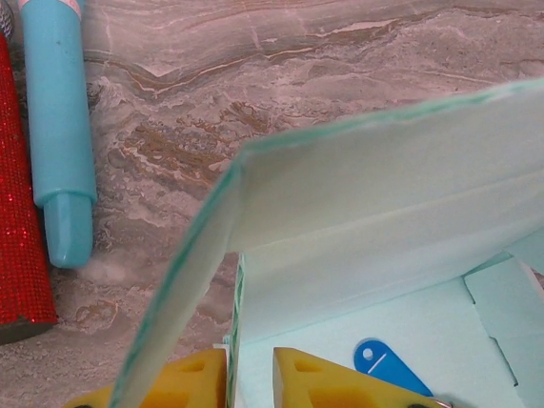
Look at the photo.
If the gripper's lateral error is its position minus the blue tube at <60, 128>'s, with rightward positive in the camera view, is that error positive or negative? Positive.
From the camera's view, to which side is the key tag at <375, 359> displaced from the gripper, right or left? Right.
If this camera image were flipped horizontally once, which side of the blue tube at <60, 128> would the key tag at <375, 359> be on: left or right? Left.
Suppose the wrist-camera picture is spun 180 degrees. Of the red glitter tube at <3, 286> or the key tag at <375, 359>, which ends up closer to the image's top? The key tag.
